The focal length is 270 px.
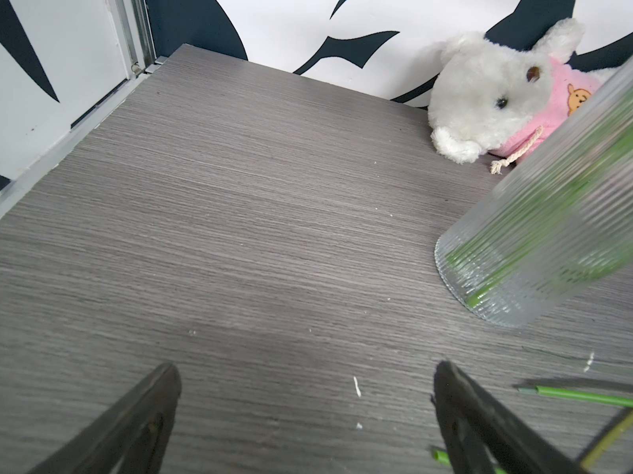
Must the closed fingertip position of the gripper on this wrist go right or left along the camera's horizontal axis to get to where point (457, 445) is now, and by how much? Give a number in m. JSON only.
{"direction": "right", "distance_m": 0.049}

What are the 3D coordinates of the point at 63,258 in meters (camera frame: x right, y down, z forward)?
(-0.159, 0.013, 0.157)

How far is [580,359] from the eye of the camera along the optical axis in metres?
0.211

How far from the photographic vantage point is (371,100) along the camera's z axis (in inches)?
15.40

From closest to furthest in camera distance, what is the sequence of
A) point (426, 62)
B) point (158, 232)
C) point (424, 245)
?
point (158, 232) → point (424, 245) → point (426, 62)

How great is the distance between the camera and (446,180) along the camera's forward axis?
0.309 metres

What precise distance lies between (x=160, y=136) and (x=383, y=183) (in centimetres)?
22.7

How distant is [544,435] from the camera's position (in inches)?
6.73

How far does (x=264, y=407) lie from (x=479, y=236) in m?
0.177

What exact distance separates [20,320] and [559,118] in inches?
19.98

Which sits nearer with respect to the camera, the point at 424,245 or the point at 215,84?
the point at 424,245

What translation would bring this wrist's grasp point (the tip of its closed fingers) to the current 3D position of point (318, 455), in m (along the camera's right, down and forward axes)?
(0.006, 0.053, 0.037)

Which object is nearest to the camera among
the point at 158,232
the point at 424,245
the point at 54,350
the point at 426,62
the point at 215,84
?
the point at 54,350

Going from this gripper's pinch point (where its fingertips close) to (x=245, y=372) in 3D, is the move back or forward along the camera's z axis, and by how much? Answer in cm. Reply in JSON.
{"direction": "forward", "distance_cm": 4.9}

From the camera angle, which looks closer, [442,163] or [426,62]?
[442,163]

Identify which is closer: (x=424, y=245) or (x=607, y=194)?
(x=607, y=194)

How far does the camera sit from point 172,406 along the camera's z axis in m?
0.093

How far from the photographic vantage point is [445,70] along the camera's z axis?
0.338m

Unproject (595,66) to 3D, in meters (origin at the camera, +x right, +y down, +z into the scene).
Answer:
(0.388, -0.223, 0.385)

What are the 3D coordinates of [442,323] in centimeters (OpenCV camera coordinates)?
(9.0, 5.8, 19.7)

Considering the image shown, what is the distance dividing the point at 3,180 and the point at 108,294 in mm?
204

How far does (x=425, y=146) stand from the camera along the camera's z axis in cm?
34.9

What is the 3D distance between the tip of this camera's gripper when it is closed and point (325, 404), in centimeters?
6.4

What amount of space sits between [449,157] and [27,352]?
1.319ft

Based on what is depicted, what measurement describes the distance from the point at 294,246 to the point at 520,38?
41.7 centimetres

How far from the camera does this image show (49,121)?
0.860 ft

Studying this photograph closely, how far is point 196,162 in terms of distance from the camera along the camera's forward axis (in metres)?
0.236
